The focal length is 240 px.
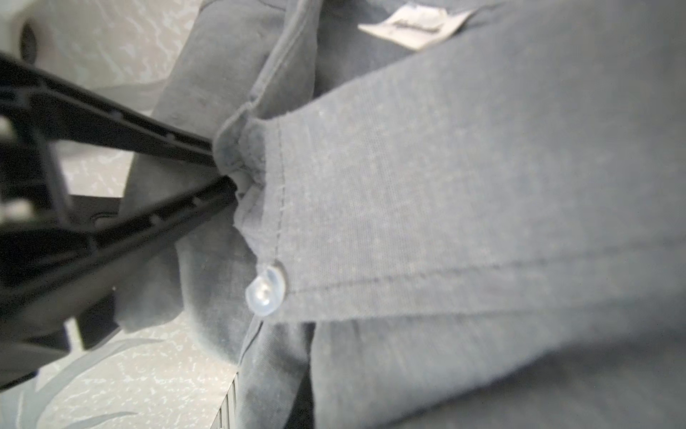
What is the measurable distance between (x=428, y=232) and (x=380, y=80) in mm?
37

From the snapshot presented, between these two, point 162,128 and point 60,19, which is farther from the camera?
point 60,19

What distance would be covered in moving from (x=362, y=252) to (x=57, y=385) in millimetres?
466

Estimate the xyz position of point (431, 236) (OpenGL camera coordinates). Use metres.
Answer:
(0.022, -0.004, -0.054)

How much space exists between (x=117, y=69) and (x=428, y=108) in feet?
0.967

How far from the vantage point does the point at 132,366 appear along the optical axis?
1.086 feet

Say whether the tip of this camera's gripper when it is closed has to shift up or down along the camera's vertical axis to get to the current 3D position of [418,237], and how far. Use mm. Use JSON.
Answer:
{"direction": "up", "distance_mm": 46}

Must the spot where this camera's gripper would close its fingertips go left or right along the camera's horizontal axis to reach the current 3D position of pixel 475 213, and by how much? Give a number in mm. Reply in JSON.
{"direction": "right", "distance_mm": 30}

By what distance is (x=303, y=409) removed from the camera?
6.9 cm

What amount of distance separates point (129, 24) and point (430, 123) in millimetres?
294

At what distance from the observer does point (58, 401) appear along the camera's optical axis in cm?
30.8

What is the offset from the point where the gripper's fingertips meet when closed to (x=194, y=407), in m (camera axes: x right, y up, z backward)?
(-0.230, -0.246, -0.305)

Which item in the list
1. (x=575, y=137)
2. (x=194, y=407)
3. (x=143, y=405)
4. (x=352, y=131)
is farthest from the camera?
(x=194, y=407)

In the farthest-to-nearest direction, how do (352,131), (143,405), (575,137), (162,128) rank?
(143,405) → (162,128) → (352,131) → (575,137)

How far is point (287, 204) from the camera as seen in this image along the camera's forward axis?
0.236ft

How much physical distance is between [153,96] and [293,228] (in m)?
0.263

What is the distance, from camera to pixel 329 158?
68 millimetres

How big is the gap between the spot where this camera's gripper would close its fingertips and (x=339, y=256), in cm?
5.1

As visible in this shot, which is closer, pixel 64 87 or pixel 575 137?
pixel 575 137

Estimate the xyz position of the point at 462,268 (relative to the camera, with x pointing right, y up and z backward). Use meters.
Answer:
(0.027, -0.010, -0.051)

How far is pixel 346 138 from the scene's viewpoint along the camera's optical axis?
6.6 centimetres

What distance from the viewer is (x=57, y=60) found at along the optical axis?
0.205 m

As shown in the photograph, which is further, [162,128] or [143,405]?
[143,405]

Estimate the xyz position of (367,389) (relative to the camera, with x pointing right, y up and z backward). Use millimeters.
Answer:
(8, -39, -58)

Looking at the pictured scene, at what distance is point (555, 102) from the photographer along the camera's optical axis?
0.151 ft

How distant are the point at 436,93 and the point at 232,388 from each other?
0.496 metres

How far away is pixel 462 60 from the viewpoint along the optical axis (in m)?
0.053
